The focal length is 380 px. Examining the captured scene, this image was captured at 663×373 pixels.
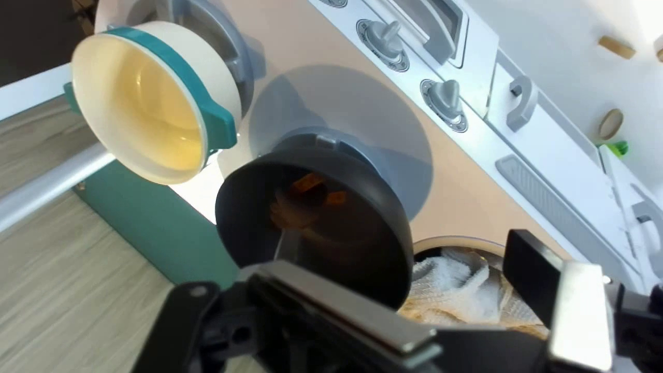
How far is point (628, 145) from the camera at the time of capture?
658mm

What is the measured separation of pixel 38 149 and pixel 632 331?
5.746 feet

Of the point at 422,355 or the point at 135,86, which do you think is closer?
the point at 422,355

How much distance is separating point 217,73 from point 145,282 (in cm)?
137.8

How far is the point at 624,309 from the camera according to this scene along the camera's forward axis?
9.5 cm

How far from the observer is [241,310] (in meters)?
0.11

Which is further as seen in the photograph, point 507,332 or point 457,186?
point 457,186

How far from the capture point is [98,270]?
1.36 meters

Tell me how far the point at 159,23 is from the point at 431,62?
9.30 inches

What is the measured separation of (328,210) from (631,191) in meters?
0.50

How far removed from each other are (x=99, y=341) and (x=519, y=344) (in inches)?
59.11

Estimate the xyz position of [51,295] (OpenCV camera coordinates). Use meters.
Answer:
(-0.922, 0.350, 1.246)

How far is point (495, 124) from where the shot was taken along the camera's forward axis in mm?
375

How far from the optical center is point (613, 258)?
37.1cm

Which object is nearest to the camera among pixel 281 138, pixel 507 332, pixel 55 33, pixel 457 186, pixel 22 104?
pixel 507 332

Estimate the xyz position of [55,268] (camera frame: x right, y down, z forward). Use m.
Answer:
(-0.940, 0.271, 1.287)

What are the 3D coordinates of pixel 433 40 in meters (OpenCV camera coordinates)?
(0.098, -0.145, 0.371)

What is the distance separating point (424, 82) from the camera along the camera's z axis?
325 mm

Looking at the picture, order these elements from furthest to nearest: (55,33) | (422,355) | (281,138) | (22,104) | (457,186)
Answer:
(55,33) > (22,104) > (281,138) > (457,186) > (422,355)

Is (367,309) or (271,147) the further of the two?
(271,147)

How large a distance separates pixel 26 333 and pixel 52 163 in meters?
0.60

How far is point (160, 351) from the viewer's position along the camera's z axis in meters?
0.08

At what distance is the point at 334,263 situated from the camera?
350mm
